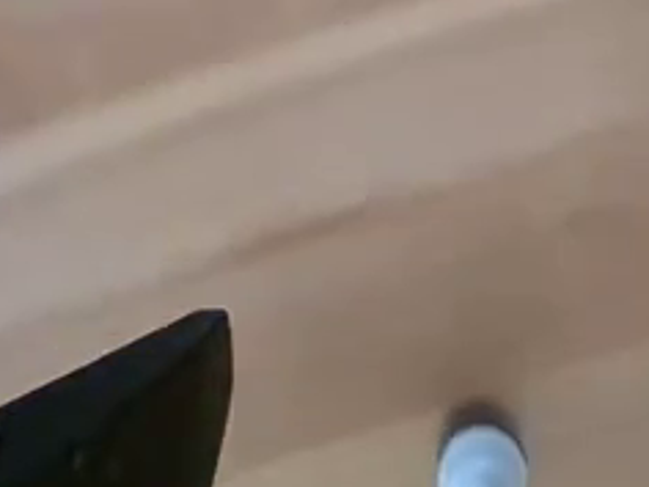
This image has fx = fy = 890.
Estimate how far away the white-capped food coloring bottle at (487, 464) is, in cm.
18.6
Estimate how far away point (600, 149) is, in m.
0.208
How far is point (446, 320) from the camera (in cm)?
20.7
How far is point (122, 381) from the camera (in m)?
0.082
